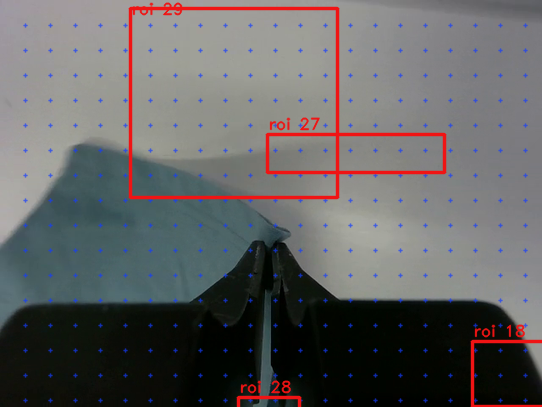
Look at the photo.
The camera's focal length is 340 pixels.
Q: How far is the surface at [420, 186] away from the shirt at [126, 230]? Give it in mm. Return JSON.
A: {"value_mm": 208}
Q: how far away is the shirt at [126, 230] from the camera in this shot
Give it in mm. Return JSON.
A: {"value_mm": 243}
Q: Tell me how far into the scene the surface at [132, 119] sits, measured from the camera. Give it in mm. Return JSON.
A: {"value_mm": 226}
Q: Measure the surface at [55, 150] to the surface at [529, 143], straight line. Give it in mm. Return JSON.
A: {"value_mm": 321}
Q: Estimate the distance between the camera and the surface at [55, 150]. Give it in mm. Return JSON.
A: {"value_mm": 230}
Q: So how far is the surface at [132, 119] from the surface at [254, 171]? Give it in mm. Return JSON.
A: {"value_mm": 90}
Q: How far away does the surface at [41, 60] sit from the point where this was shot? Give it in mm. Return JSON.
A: {"value_mm": 226}
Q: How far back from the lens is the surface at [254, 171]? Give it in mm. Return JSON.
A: {"value_mm": 225}
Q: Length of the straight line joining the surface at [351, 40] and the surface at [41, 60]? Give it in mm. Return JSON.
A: {"value_mm": 210}
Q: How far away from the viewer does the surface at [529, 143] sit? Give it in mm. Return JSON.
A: {"value_mm": 217}
